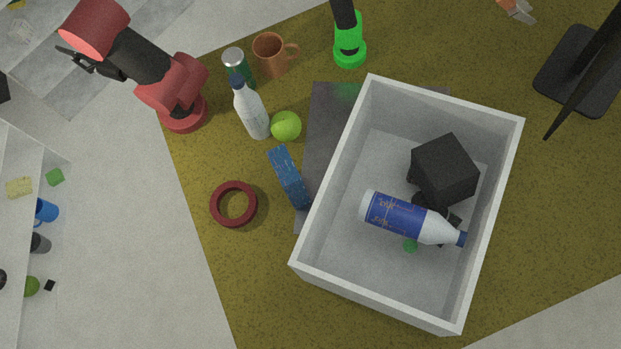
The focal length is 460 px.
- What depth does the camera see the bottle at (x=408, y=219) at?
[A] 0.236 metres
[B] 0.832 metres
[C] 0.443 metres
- B
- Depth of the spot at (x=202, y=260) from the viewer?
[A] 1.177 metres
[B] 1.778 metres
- B
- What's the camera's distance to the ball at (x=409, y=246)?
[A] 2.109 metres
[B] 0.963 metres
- B
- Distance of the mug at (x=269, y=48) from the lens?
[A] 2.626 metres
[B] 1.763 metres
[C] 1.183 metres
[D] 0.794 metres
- C
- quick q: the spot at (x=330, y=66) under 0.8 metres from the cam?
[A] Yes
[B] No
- B
